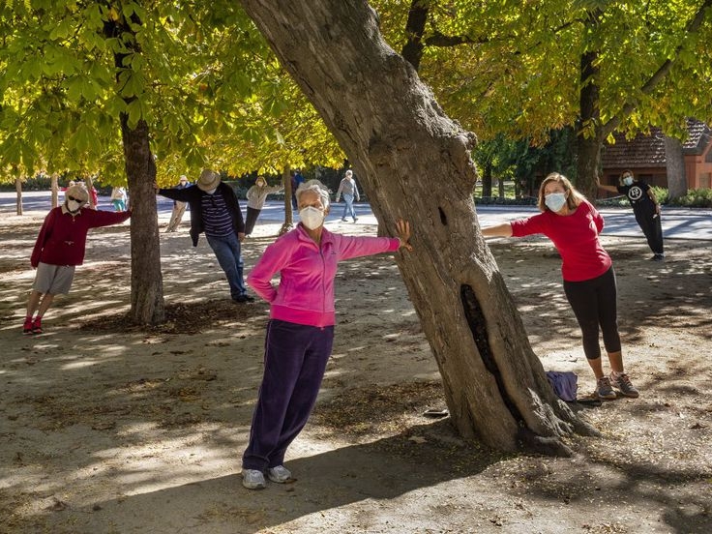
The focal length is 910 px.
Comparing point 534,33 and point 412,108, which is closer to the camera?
point 412,108

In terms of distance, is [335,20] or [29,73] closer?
[335,20]

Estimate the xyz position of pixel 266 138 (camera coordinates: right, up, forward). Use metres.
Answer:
(-1.23, 1.77, 12.58)

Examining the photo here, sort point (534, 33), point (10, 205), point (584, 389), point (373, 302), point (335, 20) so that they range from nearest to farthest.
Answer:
point (335, 20) < point (584, 389) < point (373, 302) < point (534, 33) < point (10, 205)

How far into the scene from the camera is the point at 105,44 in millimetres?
8622

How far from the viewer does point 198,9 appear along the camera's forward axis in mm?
10223

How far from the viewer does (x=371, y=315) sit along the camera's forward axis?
37.5ft

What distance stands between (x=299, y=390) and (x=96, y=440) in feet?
5.82

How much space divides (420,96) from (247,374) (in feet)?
11.8

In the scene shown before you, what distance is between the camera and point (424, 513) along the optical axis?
16.1 feet

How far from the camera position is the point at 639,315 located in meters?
11.0

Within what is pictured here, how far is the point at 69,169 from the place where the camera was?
486 inches

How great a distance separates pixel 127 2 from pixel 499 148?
1522 inches

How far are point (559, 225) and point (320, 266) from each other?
2347 millimetres

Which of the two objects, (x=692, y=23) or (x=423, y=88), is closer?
(x=423, y=88)

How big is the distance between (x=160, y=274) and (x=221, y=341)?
1.67 meters

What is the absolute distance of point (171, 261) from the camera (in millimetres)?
18840

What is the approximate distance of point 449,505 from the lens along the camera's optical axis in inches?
197

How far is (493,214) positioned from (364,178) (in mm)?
30164

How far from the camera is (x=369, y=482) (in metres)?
5.40

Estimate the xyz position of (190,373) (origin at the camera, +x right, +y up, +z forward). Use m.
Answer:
(-1.53, -0.99, 8.42)

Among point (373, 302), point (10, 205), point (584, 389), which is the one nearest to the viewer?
point (584, 389)

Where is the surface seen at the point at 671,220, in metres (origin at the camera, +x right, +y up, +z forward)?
(10.60, 1.57, 30.41)
